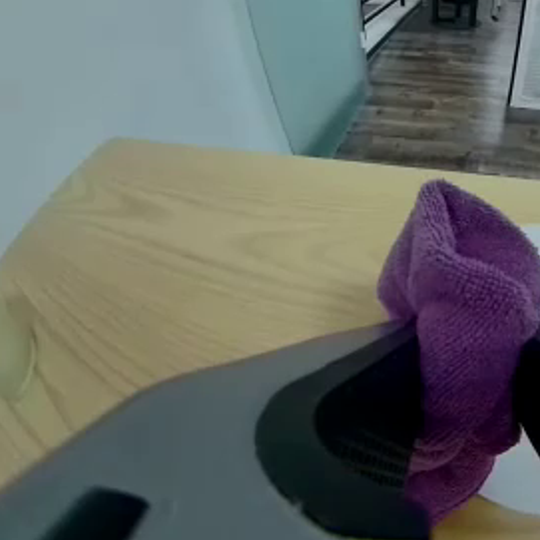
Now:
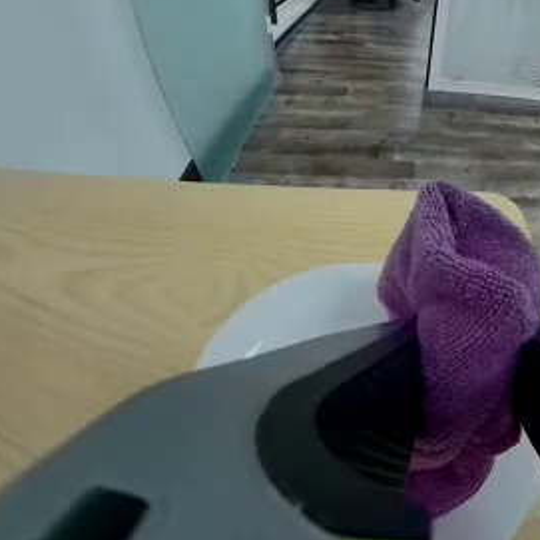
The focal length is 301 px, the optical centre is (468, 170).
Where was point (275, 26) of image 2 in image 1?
[366, 42]
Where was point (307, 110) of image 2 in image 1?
[396, 121]
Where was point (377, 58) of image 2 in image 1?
[460, 75]
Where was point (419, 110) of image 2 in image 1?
[502, 125]
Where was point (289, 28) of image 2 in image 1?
[376, 45]
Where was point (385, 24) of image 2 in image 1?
[466, 43]
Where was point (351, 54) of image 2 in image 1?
[435, 70]
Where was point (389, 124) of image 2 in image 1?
[473, 137]
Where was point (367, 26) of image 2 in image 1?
[449, 44]
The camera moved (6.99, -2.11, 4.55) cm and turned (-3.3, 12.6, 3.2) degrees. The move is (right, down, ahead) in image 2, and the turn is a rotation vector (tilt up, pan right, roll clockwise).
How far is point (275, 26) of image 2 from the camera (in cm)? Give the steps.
Match in image 1: (366, 42)
Lens distortion: too large to triangulate
Estimated depth ≈ 190.5 cm
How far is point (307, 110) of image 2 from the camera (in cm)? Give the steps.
Match in image 1: (396, 121)
Lens distortion: too large to triangulate
Estimated depth ≈ 140.0 cm
